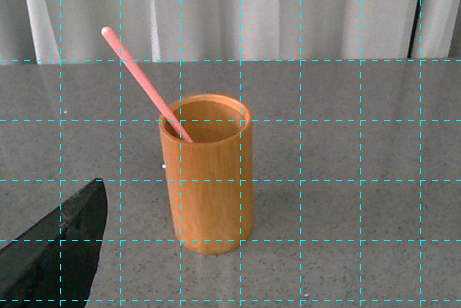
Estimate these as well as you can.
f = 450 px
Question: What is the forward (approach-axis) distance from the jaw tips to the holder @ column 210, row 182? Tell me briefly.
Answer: Roughly 20.0 centimeters.

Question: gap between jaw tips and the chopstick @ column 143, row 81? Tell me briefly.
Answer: Roughly 27.3 centimeters.

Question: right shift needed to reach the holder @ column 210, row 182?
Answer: No

